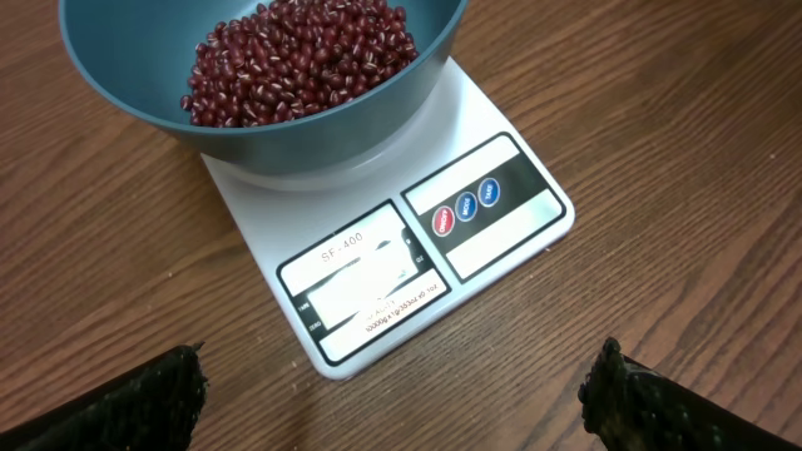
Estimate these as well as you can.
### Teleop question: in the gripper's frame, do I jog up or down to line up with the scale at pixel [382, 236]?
Down.

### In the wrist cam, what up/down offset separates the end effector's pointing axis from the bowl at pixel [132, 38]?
Up 2.7 inches.

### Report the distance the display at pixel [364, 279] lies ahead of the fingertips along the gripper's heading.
3.8 inches.

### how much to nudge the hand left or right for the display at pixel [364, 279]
Left 0.7 inches.

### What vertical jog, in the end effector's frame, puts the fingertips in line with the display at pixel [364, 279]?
Down 1.5 inches.

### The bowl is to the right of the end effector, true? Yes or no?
No.

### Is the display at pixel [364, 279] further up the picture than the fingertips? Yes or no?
Yes.

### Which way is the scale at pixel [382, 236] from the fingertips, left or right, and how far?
Left 0.4 inches.

